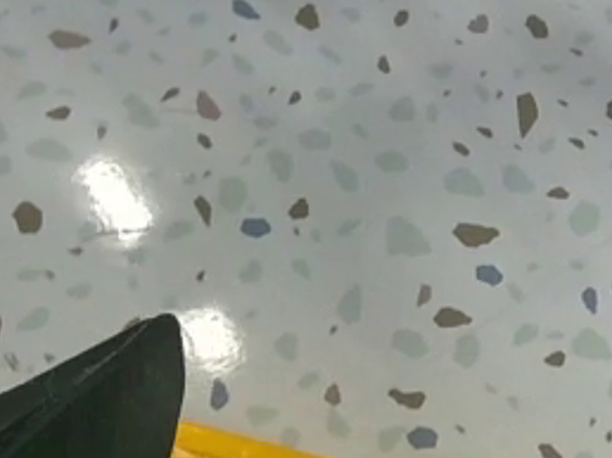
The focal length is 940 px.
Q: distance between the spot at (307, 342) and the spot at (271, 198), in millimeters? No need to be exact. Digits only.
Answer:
86
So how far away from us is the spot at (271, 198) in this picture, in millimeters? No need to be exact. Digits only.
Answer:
531
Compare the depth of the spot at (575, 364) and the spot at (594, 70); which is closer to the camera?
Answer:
spot at (575, 364)
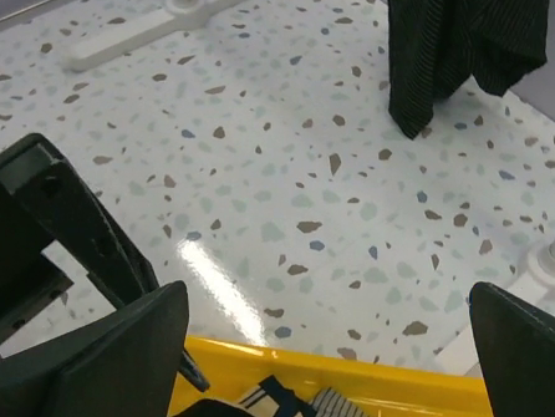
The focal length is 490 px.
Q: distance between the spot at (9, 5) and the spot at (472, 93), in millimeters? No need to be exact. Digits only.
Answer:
708
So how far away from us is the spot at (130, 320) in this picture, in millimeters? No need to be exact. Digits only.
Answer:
113
